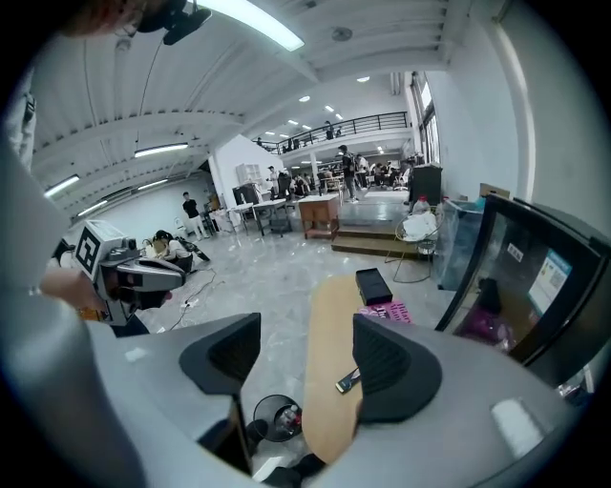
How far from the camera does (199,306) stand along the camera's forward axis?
1.496 m

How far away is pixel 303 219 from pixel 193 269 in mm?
2399

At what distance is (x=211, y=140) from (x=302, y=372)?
17.158 feet

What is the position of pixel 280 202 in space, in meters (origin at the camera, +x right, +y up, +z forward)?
(-0.532, 0.866, 2.944)

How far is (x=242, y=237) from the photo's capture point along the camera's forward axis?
3.601 metres

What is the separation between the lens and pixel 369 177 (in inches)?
226.90

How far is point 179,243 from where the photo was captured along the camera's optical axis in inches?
83.64

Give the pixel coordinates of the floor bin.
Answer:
(276, 419)

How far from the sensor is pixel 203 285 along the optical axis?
189.5cm

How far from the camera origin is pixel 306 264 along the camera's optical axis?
2.031 meters

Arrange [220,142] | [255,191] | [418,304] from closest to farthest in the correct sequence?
[418,304], [220,142], [255,191]

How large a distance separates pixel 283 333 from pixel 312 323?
60.0cm

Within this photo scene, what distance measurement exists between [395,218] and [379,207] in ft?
2.939

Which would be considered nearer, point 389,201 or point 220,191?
point 389,201

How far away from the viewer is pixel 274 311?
1350 millimetres

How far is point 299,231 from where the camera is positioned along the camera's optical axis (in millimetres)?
3318

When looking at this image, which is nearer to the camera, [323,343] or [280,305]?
[323,343]

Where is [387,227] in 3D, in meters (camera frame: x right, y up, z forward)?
(1.336, 0.265, 2.159)
